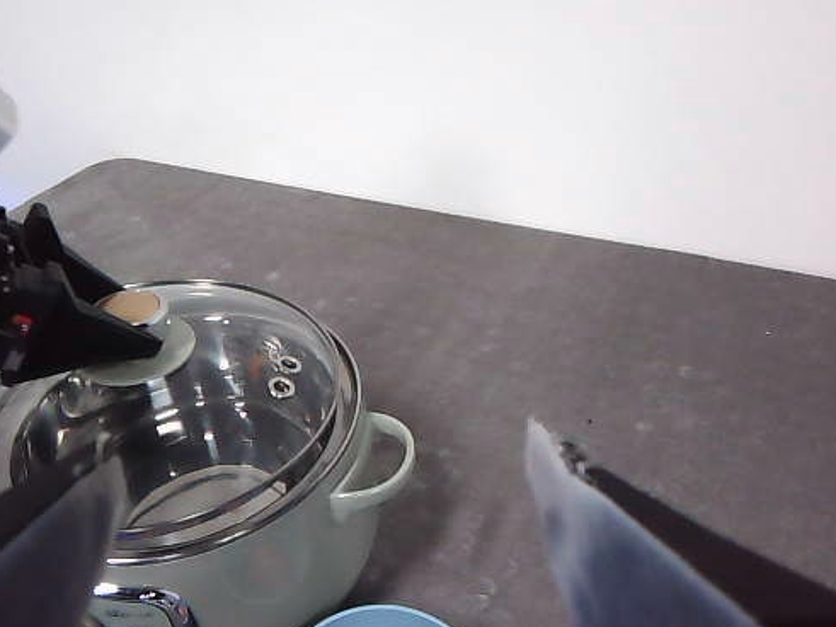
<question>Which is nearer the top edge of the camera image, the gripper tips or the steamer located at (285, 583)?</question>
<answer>the gripper tips</answer>
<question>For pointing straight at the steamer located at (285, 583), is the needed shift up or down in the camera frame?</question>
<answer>down</answer>
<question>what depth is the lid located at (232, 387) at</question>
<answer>552 mm</answer>
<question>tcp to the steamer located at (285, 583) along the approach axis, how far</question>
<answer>225 mm</answer>
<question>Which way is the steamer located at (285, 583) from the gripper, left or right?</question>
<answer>left</answer>
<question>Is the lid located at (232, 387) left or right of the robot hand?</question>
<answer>left</answer>
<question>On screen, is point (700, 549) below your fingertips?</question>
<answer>yes</answer>
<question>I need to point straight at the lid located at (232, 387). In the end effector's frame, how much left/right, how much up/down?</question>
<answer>70 mm to the left, then 181 mm down</answer>
